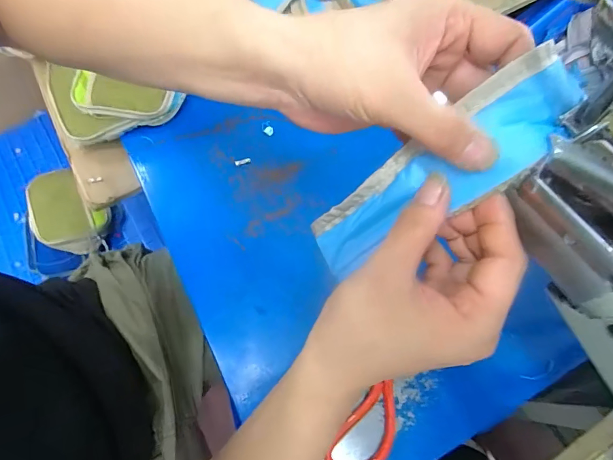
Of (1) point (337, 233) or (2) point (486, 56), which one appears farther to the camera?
(1) point (337, 233)

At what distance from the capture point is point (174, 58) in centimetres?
22.2

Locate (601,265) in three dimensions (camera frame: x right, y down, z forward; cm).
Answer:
(14.1, 1.7, 18.1)

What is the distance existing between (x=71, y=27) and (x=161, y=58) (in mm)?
69

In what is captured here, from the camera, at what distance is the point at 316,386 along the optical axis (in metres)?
0.22

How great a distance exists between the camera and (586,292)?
0.20 m

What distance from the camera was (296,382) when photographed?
22.5 cm

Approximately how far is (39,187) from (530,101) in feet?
3.11

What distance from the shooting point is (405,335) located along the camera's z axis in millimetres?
197

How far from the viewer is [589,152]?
0.565ft

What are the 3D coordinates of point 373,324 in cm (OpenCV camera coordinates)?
(3.5, 5.0, 20.1)

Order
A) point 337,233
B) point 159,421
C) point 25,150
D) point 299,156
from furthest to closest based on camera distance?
point 25,150 → point 299,156 → point 159,421 → point 337,233

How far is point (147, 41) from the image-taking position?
221mm

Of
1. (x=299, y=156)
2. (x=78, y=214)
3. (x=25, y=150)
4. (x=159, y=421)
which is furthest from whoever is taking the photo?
(x=25, y=150)

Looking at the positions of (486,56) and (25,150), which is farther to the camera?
(25,150)

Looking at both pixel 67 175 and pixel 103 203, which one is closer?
pixel 103 203

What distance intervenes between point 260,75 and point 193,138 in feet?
1.18

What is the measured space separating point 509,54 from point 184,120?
450 mm

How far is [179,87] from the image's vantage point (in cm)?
24.5

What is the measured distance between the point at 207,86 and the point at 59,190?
2.547 feet

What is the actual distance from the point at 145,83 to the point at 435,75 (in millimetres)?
191

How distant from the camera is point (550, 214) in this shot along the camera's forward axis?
0.19 metres

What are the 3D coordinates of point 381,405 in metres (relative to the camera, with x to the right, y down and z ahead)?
(0.077, 0.182, 0.391)
